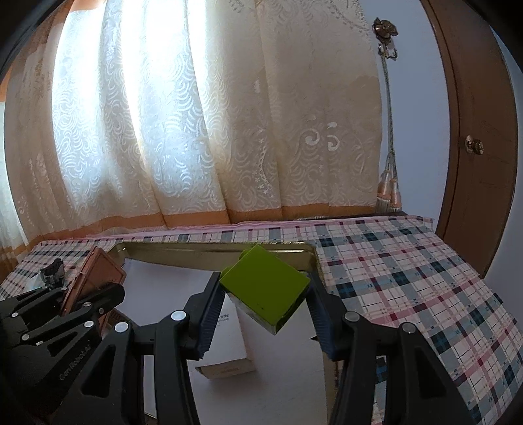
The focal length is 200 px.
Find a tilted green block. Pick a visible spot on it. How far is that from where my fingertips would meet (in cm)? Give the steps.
Where the fingertips would meet: at (265, 280), depth ≈ 12.9 cm
Tilted green block: at (265, 288), depth ≈ 9.9 cm
Ahead = object depth − fingertip depth = 9.9 − 12.9 = -3.0 cm
Right of the fingertips ≈ 0.0 cm
Down from the fingertips ≈ -0.4 cm
Straight-line distance = √(ahead² + right² + down²) = √((-3.0)² + 0.0² + (-0.4)²) = 3.0 cm
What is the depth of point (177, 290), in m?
0.226
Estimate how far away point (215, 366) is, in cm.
11.8
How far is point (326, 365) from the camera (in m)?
0.129
